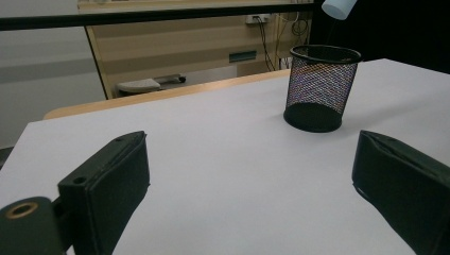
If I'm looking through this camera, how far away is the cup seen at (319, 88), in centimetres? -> Somewhere near 28.6 cm.
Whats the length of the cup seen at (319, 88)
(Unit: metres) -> About 0.125 m.
